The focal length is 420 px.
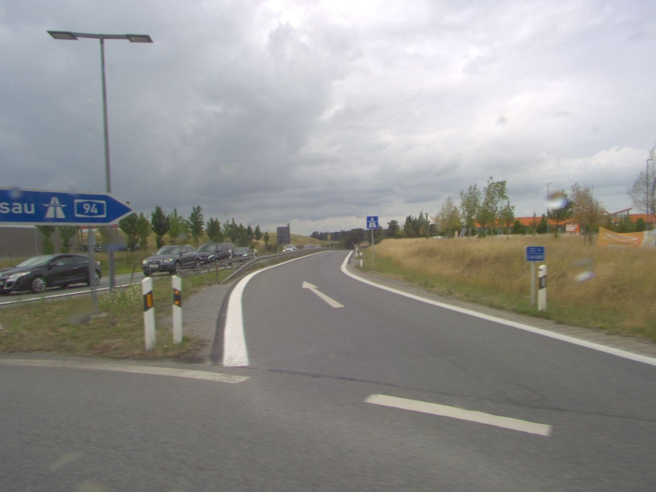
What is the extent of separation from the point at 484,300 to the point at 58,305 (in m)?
11.3

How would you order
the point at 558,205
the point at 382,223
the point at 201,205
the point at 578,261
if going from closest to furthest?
the point at 578,261 → the point at 382,223 → the point at 558,205 → the point at 201,205

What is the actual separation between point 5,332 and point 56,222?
2.43 m

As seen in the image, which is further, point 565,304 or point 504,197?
point 504,197

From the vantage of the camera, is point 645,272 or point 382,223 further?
point 382,223

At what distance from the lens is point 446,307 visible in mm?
9588

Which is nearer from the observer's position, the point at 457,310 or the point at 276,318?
the point at 276,318

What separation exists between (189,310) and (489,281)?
10913mm

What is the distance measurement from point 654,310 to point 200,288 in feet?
42.0

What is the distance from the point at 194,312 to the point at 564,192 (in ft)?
127

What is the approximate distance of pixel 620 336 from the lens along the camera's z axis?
662 cm

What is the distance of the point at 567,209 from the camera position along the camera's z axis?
127ft

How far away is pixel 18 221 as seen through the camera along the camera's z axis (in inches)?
347

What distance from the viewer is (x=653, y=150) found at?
33.5 m

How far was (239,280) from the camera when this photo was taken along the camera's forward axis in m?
16.9

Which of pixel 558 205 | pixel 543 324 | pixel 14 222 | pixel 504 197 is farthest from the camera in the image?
pixel 558 205

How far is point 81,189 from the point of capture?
9.78 meters

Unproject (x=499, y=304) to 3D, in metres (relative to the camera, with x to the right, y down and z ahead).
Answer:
(4.16, 1.36, 10.08)

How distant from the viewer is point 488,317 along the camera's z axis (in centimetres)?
840

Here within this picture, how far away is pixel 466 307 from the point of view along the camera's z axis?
9.69 metres

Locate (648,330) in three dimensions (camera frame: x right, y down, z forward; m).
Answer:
(5.25, 1.33, 6.78)

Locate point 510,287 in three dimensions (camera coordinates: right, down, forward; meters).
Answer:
(6.39, 1.39, 14.53)

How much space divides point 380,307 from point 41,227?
782 centimetres
